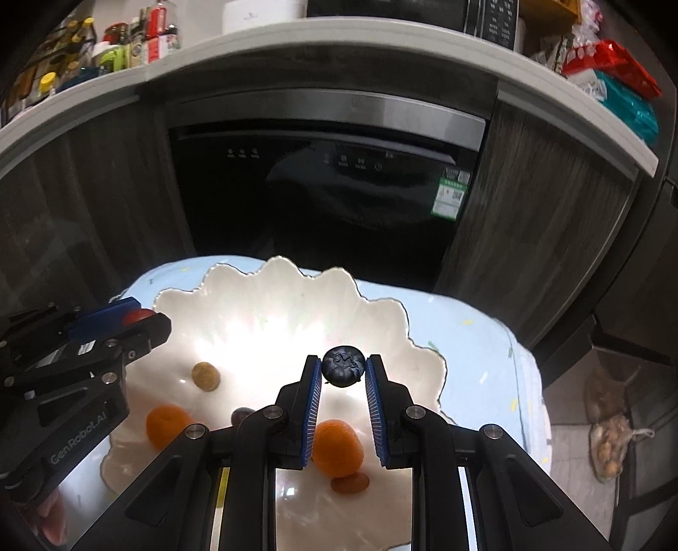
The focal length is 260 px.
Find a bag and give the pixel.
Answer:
(612, 444)

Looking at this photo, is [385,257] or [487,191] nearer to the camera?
[487,191]

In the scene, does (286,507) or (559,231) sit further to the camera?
(559,231)

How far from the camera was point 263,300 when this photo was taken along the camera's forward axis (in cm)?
25.2

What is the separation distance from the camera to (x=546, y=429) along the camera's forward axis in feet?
0.649

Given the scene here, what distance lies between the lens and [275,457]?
0.065 meters

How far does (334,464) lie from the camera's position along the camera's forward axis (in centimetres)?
15.4

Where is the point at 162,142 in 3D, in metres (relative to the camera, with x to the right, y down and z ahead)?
(-0.394, -0.326, 0.394)

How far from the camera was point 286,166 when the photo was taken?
40.3cm

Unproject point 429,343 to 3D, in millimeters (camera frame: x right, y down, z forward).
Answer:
(95, 57, 275)

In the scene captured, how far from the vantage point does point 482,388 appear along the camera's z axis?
0.768ft

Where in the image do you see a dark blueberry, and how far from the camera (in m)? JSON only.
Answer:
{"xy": [342, 365], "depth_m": 0.119}

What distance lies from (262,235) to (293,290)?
32.1cm

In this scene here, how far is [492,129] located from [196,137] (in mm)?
514

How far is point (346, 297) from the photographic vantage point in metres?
0.245

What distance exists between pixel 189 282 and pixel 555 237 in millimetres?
593

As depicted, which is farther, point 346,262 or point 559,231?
point 346,262

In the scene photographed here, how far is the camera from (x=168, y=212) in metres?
0.517

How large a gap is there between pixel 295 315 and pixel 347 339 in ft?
0.187

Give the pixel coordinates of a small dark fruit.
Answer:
[241, 416]
